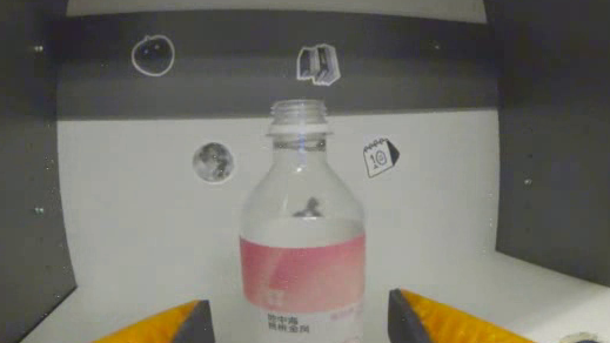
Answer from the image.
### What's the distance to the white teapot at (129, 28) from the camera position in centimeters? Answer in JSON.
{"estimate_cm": null}

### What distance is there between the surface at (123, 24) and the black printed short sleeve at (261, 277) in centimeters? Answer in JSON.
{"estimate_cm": null}

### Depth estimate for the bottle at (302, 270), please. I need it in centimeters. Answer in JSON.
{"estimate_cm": 16.5}

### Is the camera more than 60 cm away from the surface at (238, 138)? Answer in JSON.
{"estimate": false}

